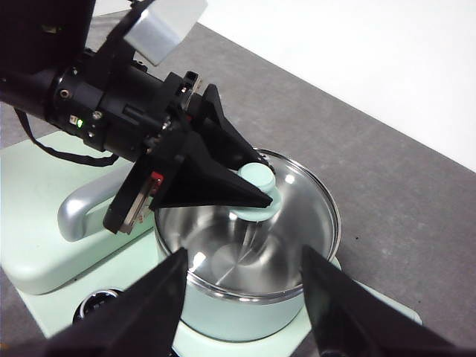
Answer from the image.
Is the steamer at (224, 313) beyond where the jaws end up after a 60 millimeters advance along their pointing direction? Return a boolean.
True

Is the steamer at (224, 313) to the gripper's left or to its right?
Left

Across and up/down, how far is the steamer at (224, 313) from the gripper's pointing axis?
16 millimeters left / 116 millimeters down

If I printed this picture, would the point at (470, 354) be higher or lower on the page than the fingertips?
Lower

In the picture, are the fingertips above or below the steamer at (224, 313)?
Above

